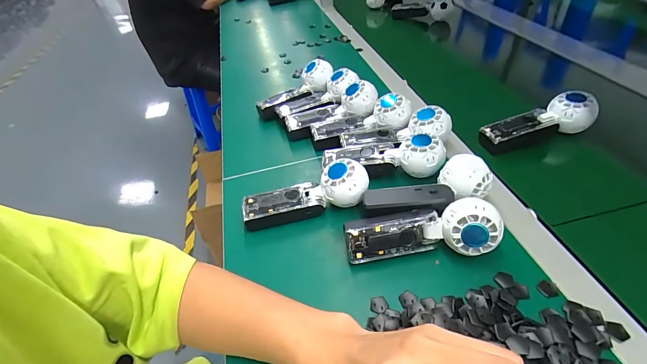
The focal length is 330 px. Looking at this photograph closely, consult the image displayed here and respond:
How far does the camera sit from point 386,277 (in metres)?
0.375

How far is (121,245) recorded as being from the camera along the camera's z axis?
1.028ft

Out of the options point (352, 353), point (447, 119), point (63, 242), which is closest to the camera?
point (352, 353)

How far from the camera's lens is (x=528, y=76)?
1310 millimetres

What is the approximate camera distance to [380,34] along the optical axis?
108.0 centimetres

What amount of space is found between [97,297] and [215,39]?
1183 millimetres

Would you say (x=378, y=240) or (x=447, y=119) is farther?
(x=447, y=119)

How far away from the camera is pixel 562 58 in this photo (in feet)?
3.863

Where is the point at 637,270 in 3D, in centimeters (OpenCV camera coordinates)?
(51.6, 14.6, 54.0)

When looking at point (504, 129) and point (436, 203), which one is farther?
point (504, 129)

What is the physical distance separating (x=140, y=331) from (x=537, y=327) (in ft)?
1.218

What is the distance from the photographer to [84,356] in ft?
0.874

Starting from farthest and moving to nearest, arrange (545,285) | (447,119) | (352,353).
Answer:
1. (447,119)
2. (545,285)
3. (352,353)

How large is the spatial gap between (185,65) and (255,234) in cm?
120.4

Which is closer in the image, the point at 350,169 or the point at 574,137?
the point at 350,169

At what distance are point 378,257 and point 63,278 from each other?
29.3 cm

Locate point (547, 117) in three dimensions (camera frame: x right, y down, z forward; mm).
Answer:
(342, -99, 503)

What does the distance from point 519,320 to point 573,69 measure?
4.109 feet

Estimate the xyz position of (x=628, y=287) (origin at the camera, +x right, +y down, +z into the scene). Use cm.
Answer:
(51.0, 17.7, 55.1)

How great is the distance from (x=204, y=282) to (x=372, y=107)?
381mm

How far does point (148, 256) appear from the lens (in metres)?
0.336

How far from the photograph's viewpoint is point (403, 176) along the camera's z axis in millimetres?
479

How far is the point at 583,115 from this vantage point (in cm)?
48.3
